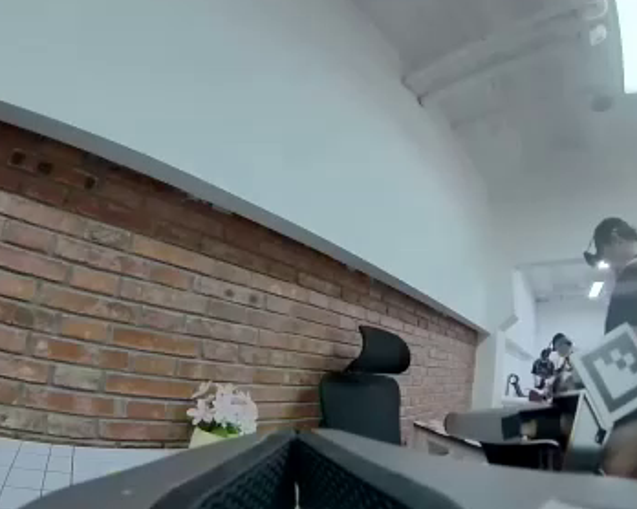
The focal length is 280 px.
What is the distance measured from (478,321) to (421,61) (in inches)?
79.70

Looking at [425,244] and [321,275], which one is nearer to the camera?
[321,275]

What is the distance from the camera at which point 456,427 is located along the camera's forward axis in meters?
0.212

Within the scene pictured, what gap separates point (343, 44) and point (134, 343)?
159.1 cm

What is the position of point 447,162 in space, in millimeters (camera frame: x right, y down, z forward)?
(975, -709, 2017)

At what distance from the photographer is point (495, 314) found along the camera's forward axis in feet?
8.050

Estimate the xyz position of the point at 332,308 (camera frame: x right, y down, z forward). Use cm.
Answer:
(5.7, 21.4, 108.7)

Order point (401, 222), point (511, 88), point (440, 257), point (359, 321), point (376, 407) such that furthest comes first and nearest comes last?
point (511, 88) → point (440, 257) → point (401, 222) → point (359, 321) → point (376, 407)

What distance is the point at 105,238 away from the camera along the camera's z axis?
569 millimetres

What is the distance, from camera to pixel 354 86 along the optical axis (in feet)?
4.110

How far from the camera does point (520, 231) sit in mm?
2669

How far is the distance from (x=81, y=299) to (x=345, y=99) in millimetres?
1219

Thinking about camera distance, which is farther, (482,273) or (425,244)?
(482,273)

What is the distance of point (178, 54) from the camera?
0.633m

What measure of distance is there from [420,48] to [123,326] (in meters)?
2.364

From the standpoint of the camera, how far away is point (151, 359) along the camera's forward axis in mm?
588

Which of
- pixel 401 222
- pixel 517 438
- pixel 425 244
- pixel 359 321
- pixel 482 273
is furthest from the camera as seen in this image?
pixel 482 273

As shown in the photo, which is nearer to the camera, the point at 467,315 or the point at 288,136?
the point at 288,136

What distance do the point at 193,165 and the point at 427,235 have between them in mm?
1263

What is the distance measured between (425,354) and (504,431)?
158.5cm

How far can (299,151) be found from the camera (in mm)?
896

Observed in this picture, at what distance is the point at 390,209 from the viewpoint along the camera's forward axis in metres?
1.258

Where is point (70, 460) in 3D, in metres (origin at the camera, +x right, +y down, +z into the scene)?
(-0.499, 0.408, 0.333)
